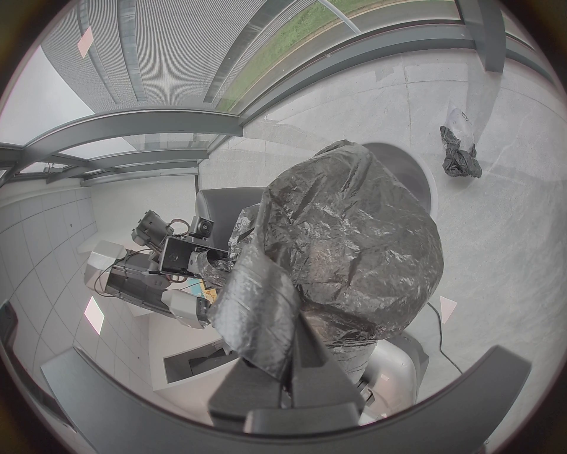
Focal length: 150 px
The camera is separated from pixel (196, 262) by 18.2 cm.
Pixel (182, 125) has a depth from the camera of 81.9 cm.
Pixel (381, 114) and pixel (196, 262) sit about 59.8 cm from each other.
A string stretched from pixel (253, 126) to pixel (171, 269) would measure 110.2 cm.
